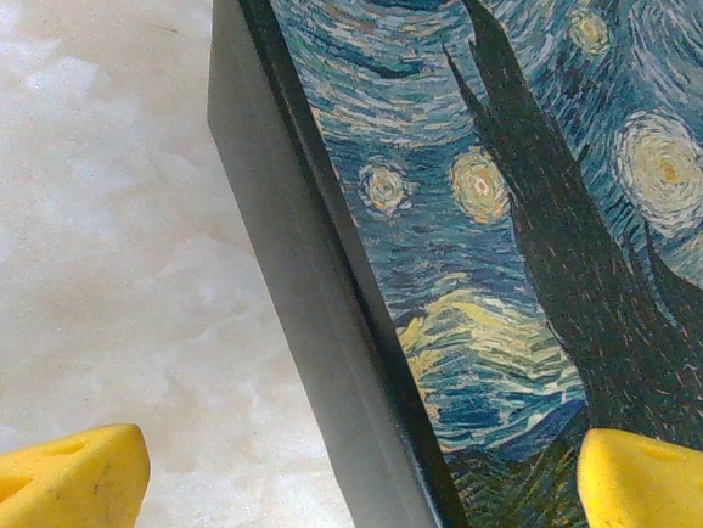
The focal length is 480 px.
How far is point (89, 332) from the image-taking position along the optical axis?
0.15 metres

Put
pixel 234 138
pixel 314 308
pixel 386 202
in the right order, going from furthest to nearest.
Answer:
pixel 234 138 > pixel 314 308 > pixel 386 202

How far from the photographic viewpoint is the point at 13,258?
0.476ft

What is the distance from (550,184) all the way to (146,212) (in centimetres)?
12.4

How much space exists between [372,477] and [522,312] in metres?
0.06

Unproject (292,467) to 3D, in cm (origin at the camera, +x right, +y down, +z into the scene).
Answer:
(-1.9, 6.8, 15.7)

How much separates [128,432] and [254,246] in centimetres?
8.5

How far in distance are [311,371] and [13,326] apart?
0.294 ft

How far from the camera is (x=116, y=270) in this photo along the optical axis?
0.15m

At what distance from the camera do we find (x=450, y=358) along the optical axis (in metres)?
0.09

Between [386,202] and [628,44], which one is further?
[628,44]

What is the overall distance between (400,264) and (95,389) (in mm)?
109

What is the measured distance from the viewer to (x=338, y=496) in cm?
15.9

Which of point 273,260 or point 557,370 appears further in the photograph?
point 273,260

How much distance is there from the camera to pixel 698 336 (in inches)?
4.30

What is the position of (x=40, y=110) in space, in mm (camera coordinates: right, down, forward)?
(-101, -50, 156)

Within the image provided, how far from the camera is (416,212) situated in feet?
0.31

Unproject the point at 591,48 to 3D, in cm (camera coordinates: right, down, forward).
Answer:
(6.0, -5.4, 11.9)

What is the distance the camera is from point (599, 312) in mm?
102

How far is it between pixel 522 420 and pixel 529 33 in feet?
0.30

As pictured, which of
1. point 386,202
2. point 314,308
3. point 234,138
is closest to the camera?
point 386,202

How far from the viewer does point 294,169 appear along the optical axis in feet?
0.32
